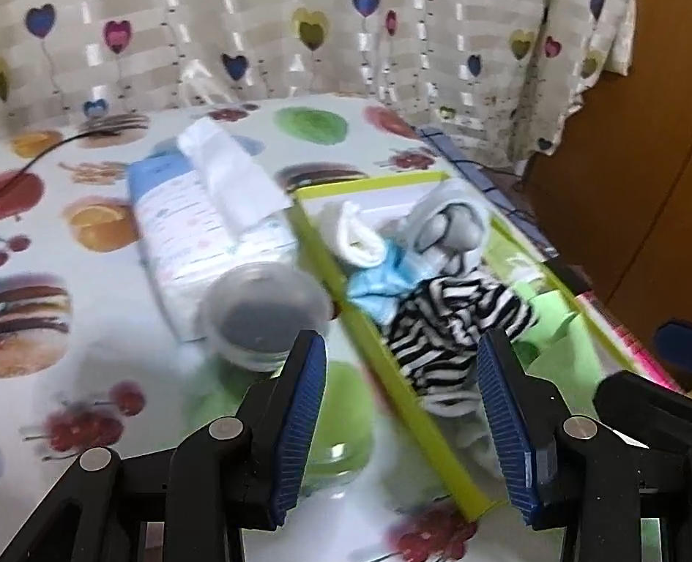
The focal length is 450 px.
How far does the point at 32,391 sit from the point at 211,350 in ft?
0.423

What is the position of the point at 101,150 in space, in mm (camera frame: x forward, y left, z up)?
(435, 276, 134)

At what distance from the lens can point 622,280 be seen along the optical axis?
0.962m

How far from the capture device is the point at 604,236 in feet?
3.210

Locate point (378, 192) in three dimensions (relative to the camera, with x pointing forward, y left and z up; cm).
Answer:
(40.1, -2.9, 8.0)

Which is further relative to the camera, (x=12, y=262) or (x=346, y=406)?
(x=12, y=262)

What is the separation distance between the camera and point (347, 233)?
269mm

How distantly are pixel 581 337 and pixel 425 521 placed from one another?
14.2 cm

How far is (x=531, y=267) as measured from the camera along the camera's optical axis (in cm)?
31.9

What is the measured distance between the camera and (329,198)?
1.253ft

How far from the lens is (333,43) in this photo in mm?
669

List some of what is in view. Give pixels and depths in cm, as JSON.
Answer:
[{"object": "tissue pack", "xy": [210, 219], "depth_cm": 26.6}]

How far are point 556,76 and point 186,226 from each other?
891 mm

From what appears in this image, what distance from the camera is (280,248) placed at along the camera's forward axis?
272 mm

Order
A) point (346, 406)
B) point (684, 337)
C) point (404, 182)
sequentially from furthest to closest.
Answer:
1. point (404, 182)
2. point (346, 406)
3. point (684, 337)

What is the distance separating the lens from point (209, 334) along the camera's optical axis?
22.8 cm

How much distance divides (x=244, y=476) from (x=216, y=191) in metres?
0.230

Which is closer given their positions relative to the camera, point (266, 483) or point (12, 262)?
point (266, 483)
